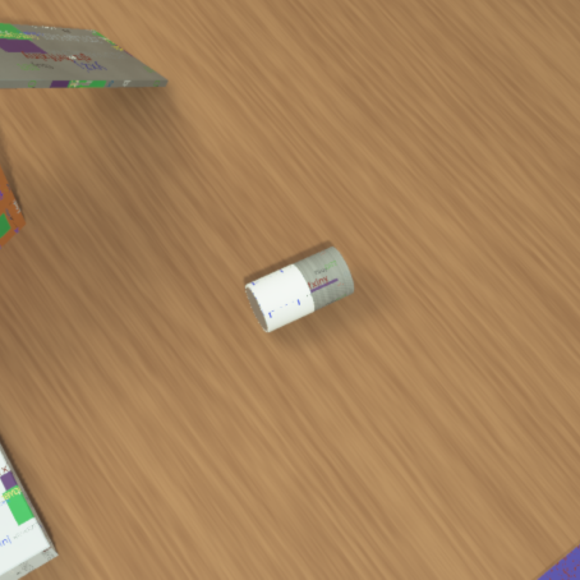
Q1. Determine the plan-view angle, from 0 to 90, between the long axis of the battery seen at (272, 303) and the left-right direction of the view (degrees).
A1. ~27°

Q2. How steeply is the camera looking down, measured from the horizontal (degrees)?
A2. ~65°

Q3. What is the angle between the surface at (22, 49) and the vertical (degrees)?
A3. ~44°

